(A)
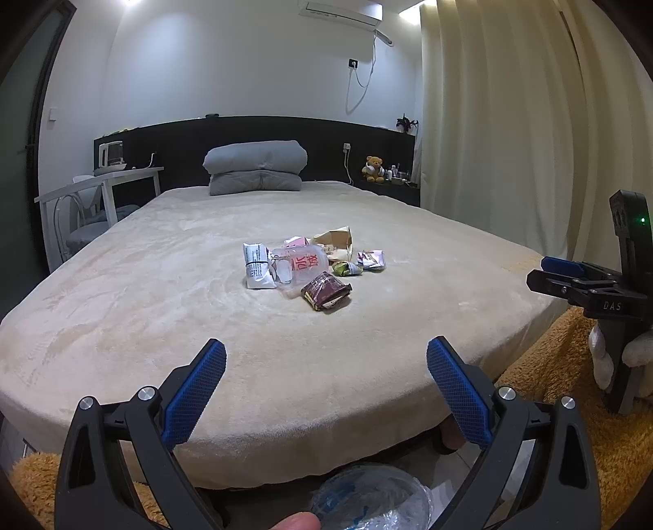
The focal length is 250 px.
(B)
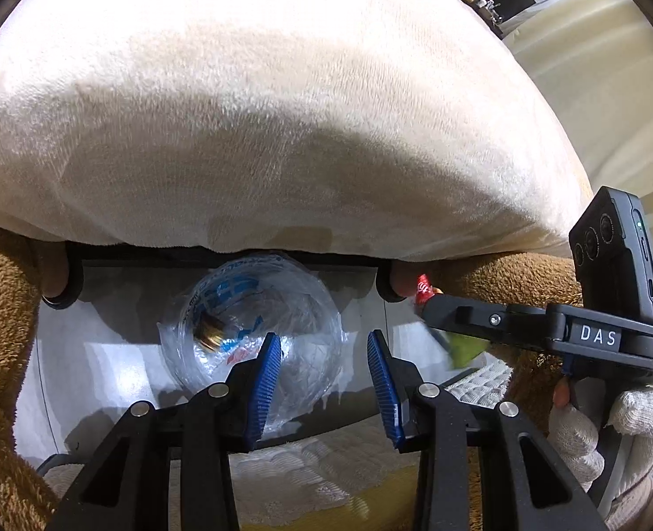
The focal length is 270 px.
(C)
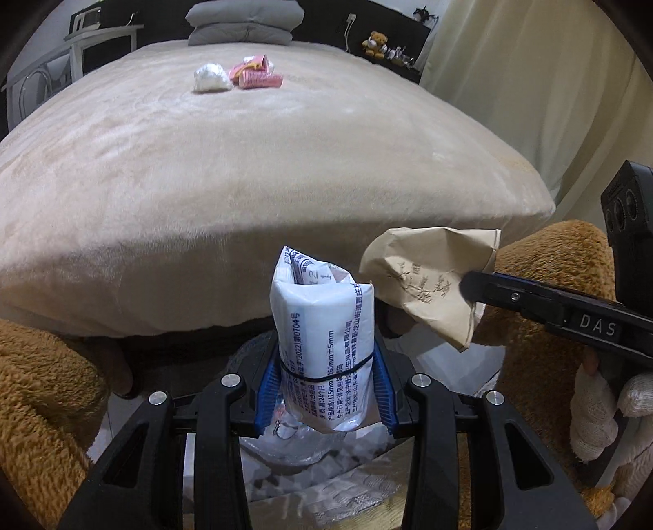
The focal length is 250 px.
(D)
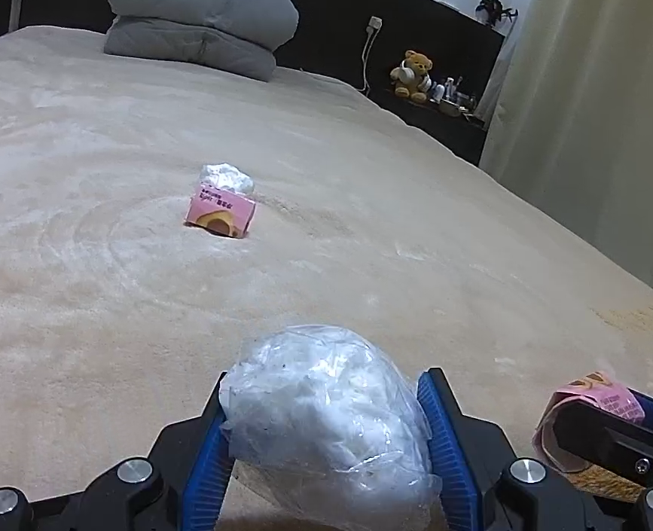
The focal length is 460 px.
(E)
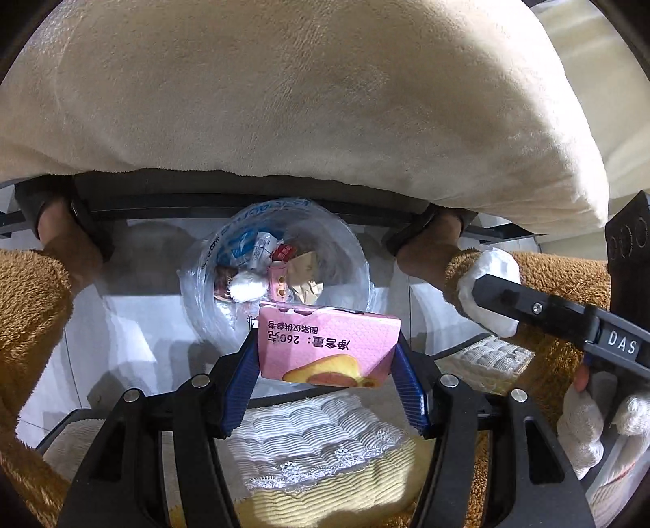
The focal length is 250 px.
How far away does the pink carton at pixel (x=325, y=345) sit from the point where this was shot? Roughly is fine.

Depth: 0.10 m.

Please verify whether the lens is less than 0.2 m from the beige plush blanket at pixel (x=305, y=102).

Yes.

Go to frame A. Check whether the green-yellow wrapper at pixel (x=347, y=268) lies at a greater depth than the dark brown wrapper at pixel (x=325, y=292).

Yes.

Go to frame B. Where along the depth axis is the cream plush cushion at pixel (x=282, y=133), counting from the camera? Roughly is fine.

0.09 m or so.

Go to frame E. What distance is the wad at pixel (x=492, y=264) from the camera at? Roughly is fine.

The wad at pixel (x=492, y=264) sits about 0.13 m away.

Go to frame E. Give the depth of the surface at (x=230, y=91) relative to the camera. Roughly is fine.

0.08 m, roughly.

